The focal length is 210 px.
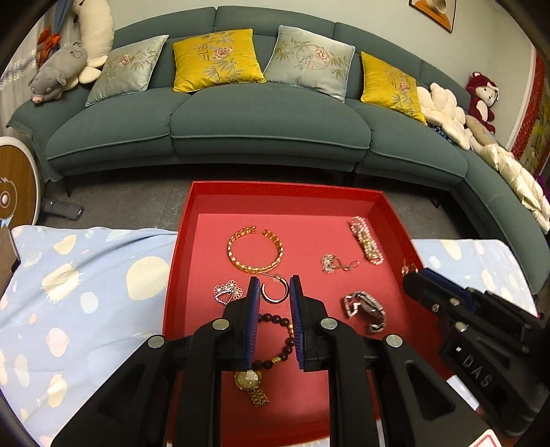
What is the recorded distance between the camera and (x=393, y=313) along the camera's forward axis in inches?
7.61

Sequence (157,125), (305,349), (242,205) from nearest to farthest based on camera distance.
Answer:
(305,349) → (242,205) → (157,125)

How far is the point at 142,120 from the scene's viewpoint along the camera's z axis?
0.538 meters

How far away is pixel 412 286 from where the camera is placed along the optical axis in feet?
0.393

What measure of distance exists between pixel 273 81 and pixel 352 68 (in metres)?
0.467

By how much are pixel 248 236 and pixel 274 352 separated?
126 mm

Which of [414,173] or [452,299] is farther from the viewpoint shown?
[414,173]

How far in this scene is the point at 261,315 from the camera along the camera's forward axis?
176mm

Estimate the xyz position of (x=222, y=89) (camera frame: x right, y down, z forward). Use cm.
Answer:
(-21.1, -55.4, 68.5)

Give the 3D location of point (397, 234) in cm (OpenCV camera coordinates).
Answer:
(14.3, 0.4, 22.4)

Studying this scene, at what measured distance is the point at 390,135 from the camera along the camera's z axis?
2.203 feet

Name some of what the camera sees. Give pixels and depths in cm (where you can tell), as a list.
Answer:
- pearl bracelet (366, 241)
- red tray (186, 237): 19.0 cm
- silver link bracelet (366, 308)
- gold watch (248, 382): 13.4 cm
- open gold bangle (255, 249)

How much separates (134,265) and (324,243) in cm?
21.5

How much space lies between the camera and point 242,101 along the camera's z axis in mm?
623

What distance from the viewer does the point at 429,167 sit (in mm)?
719

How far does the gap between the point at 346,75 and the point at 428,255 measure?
0.990 metres

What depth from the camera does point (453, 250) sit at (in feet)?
0.887

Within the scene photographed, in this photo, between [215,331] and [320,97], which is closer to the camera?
[215,331]
